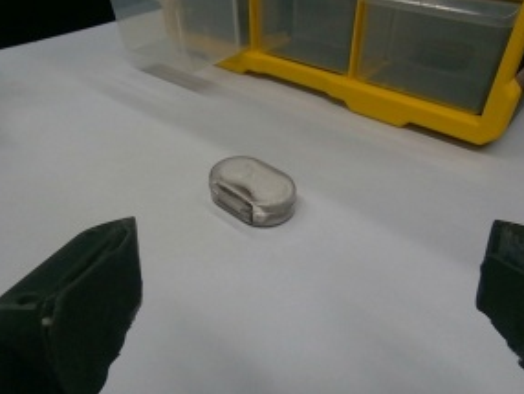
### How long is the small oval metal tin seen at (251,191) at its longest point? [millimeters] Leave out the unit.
64

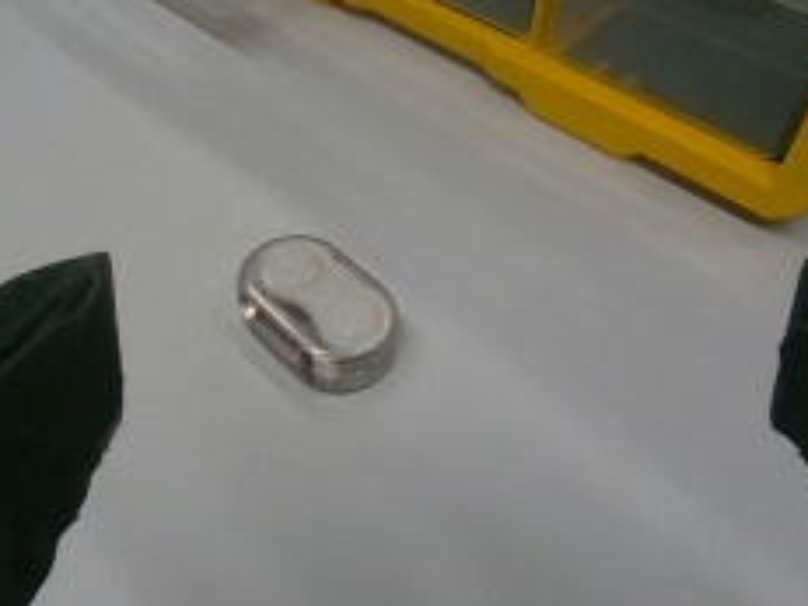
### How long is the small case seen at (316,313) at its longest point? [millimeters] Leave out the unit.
64

